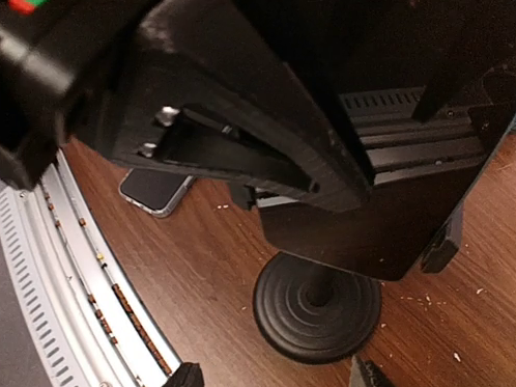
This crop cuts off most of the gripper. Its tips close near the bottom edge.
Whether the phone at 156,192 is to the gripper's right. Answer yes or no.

no

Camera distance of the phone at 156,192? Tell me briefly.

Depth: 14.3 in.

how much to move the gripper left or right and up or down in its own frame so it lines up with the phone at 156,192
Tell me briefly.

You'd move 4.9 in left and 2.4 in down.

